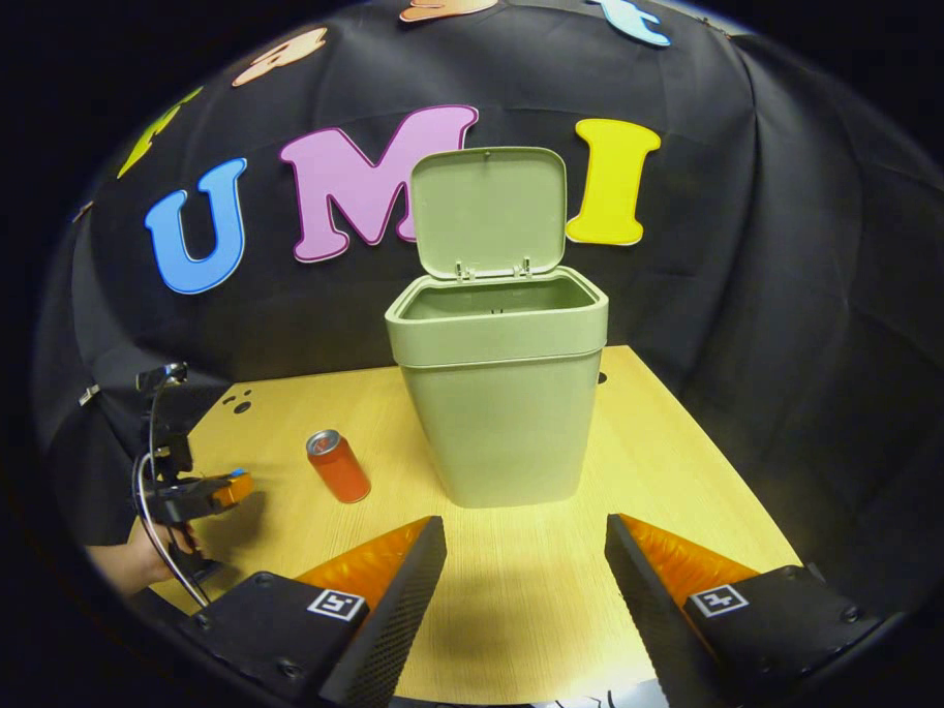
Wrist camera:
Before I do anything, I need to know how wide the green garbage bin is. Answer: 18.5 centimeters
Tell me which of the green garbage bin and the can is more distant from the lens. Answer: The can
